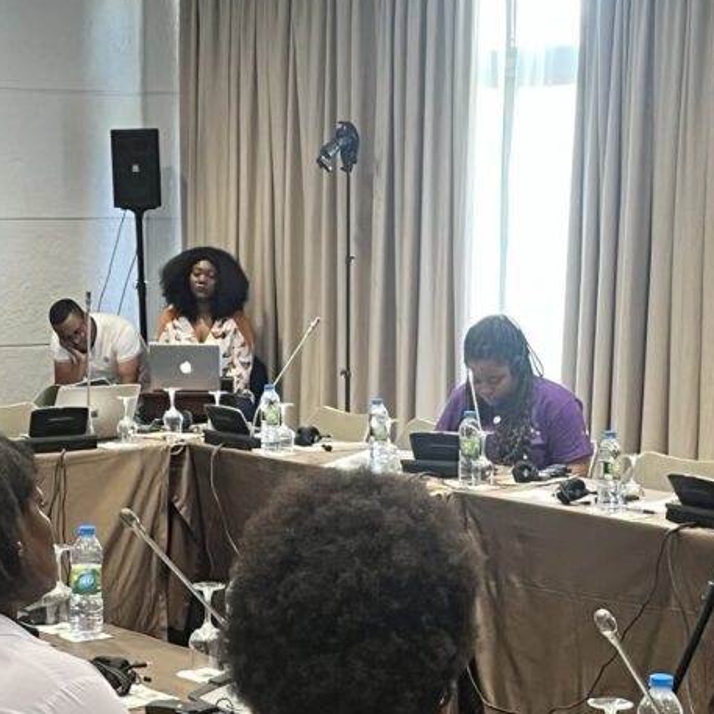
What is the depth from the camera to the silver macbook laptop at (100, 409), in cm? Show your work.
Edges: (52, 406), (136, 406)
Actual size parallel to the image plane ≈ 27.2 cm
Size in the image = 136 − 52 = 84 px
Focal length ≈ 1760 px
Depth = focal length × actual size ÷ size in the image = 1760 × 27.2 ÷ 84 = 569.9 cm
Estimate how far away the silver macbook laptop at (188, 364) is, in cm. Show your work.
Edges: (147, 367), (222, 369)
Actual size parallel to the image plane ≈ 27.1 cm
Size in the image = √((222 − 147)² + (369 − 367)²) = 75 px
Depth = focal length × actual size ÷ size in the image = 1760 × 27.1 ÷ 75 = 635.9 cm
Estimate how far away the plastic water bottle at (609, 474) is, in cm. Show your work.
Edges: (608, 429), (610, 511)
Actual size parallel to the image plane ≈ 20.2 cm
Size in the image = √((610 − 608)² + (511 − 429)²) = 82 px
Depth = focal length × actual size ÷ size in the image = 1760 × 20.2 ÷ 82 = 433.6 cm
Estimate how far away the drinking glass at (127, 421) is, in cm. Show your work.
Edges: (127, 396), (127, 442)
Actual size parallel to the image plane ≈ 15.0 cm
Size in the image = 442 − 396 = 46 px
Depth = focal length × actual size ÷ size in the image = 1760 × 15.0 ÷ 46 = 573.9 cm
